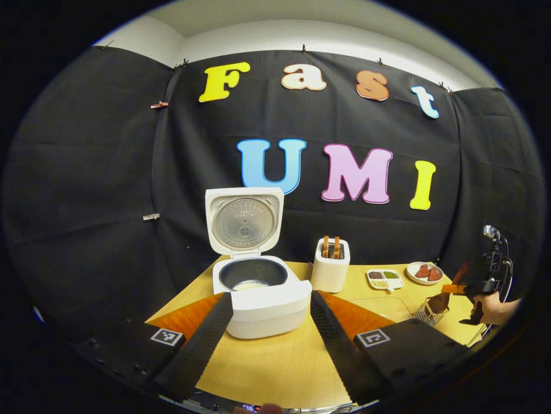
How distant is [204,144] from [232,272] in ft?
2.35

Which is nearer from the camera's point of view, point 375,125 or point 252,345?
point 252,345

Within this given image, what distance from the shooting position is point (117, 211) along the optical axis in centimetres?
64.4

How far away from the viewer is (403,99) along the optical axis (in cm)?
66.5

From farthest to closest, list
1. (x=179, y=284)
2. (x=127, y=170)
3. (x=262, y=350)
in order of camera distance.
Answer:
(x=179, y=284) → (x=127, y=170) → (x=262, y=350)

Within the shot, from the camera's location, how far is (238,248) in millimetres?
601

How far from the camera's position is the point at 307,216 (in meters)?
0.87

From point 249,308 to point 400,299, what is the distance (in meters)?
0.56

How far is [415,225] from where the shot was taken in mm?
799

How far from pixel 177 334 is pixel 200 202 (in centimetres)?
91.7

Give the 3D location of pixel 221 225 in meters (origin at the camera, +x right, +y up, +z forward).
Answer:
(-0.168, -0.063, 0.549)

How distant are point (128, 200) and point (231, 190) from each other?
0.65m

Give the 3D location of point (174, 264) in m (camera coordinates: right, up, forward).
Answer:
(-0.623, -0.402, 0.957)

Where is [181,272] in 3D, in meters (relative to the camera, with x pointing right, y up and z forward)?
(-0.590, -0.466, 0.975)

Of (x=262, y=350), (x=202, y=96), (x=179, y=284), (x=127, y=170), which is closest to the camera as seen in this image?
(x=262, y=350)

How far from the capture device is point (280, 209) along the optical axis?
1.919 ft

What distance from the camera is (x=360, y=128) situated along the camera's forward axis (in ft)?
2.48

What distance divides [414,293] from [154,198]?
53.51 inches

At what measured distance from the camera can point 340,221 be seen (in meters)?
0.85

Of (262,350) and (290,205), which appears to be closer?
(262,350)

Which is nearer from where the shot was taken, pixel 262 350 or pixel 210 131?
pixel 262 350

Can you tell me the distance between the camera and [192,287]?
1.976 ft

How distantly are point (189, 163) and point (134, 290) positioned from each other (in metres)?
0.86
